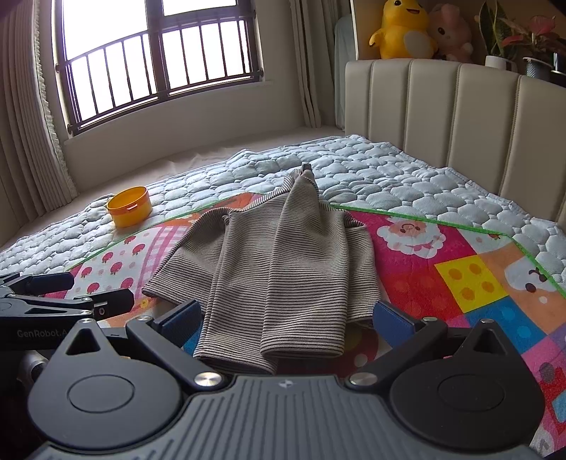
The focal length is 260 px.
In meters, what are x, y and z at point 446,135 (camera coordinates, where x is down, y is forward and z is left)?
(-0.299, 0.614, -0.462)

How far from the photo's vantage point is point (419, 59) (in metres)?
0.608

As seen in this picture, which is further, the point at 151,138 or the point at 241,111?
the point at 241,111

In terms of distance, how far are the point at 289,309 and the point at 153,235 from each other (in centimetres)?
34.6

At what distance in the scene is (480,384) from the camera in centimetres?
4.4

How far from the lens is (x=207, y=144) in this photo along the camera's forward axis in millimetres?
1599

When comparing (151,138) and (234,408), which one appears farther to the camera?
(151,138)

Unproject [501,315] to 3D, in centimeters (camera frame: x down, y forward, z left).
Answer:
(10.2, 25.7, -29.1)

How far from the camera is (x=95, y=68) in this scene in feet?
3.506

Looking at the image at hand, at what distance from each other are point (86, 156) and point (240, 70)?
1.174 m

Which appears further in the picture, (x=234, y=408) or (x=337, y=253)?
(x=337, y=253)

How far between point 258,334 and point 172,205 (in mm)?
488

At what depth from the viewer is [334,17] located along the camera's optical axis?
1.322 m

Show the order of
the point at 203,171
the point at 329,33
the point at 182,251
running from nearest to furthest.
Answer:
the point at 182,251 → the point at 203,171 → the point at 329,33

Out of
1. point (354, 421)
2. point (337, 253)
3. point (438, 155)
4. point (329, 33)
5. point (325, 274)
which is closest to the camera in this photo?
point (354, 421)

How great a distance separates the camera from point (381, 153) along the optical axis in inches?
31.16

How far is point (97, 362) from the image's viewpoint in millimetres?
52

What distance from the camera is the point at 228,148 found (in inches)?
57.23

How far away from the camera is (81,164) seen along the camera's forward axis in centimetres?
128.2

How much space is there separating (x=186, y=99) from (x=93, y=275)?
1394 millimetres

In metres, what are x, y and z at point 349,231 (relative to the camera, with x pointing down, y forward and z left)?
(-0.014, 0.419, -0.102)

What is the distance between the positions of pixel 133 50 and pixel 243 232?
1.642 m

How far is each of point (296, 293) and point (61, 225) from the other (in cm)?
84.9
